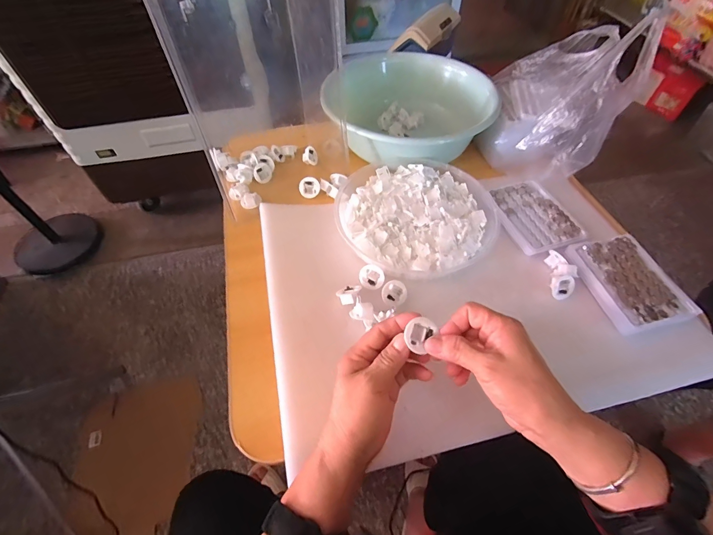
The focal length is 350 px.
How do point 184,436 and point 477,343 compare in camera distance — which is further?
point 184,436

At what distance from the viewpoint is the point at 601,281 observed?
1.466 feet

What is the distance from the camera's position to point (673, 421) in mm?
1068

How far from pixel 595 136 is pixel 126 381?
1352 mm

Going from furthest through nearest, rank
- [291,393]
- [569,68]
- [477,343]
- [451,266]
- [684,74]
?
1. [684,74]
2. [569,68]
3. [451,266]
4. [291,393]
5. [477,343]

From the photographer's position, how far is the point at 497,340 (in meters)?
0.297

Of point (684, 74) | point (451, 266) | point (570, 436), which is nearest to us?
point (570, 436)

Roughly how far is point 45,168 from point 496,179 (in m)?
2.051

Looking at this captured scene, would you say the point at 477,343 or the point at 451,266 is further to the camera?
the point at 451,266

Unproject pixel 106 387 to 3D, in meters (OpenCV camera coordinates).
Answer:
(-0.784, 0.376, 1.105)

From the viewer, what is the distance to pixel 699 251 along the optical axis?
144.8 cm

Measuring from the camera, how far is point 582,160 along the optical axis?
537 mm

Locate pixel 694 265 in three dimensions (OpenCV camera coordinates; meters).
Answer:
(1.354, -0.007, 1.407)

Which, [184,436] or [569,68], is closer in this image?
[569,68]

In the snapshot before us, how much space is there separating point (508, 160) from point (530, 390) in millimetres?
428

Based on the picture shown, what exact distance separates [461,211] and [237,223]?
337 millimetres

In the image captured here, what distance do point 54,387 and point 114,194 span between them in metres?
0.703

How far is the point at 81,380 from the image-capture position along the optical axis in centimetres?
111.5

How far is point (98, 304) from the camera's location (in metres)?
1.293

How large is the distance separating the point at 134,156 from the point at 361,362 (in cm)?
132.1

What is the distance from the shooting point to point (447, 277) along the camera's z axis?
0.456 metres

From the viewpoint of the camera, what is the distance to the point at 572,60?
0.557 m

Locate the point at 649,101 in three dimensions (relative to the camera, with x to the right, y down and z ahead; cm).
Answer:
(178.4, -101.0, 214.2)
